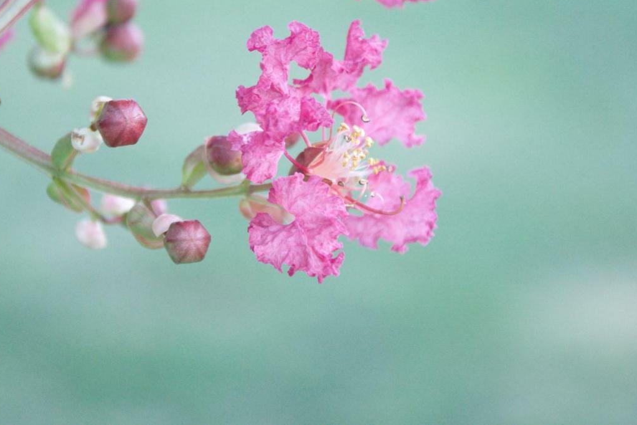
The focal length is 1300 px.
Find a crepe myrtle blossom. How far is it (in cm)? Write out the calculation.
Position in the image: (334, 159)
Endpoints: (305, 25), (339, 272)
Span in pixels = sqrt((339 - 305)^2 + (272 - 25)^2) = 249 px
Actual span: about 3.7 cm
Depth = focal length * actual span / span in pixels = 1300 * 3.7 / 249 = 19.3 cm
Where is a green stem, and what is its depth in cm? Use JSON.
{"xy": [94, 181], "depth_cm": 18.6}
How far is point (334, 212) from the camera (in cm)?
18.1
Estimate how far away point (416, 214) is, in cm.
19.9
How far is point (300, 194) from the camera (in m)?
0.181
